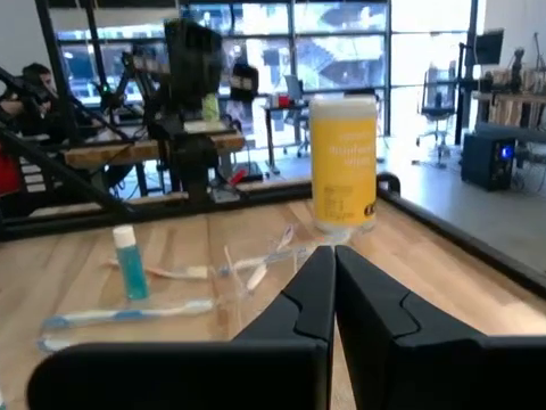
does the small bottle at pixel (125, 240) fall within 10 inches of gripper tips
no
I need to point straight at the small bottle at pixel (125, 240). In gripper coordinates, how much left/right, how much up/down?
left: 8.5 inches / down: 5.4 inches
